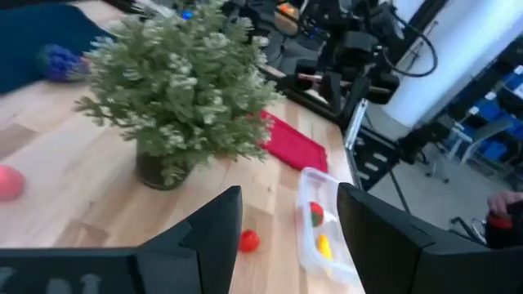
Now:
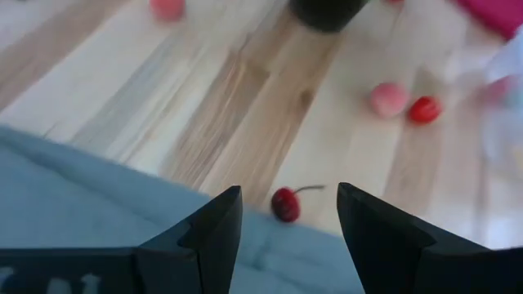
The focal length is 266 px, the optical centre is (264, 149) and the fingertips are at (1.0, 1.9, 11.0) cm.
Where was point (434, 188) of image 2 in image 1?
out of view
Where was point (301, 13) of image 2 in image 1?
[143, 180]
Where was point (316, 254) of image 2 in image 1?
out of view
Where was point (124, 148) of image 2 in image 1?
out of view
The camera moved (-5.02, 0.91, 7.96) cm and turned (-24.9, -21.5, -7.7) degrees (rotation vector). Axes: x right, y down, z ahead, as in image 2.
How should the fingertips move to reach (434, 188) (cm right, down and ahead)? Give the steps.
Same point in image 1: out of view, so can't triangulate
Depth by eye ≈ 23.4 cm
Right of the camera = (x − centre x) × depth / focal length = (434 − 264) × 23.4 / 266 = 15.0 cm
Down from the camera = (y − centre y) × depth / focal length = (188 − 149) × 23.4 / 266 = 3.4 cm
From the fingertips = (right, down, depth) − fingertips = (15.0, 3.4, 23.4) − (1.0, 1.9, 11.0) = (14.0, 1.5, 12.4) cm
Between the fingers? no
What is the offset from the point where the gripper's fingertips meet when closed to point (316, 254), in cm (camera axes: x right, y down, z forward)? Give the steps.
Same point in image 1: out of view, so can't triangulate
Depth by eye ≈ 18.3 cm
Right of the camera = (x − centre x) × depth / focal length = (316 − 264) × 18.3 / 266 = 3.6 cm
Down from the camera = (y − centre y) × depth / focal length = (254 − 149) × 18.3 / 266 = 7.2 cm
From the fingertips = (right, down, depth) − fingertips = (3.6, 7.2, 18.3) − (1.0, 1.9, 11.0) = (2.6, 5.3, 7.3) cm
Between the fingers? no
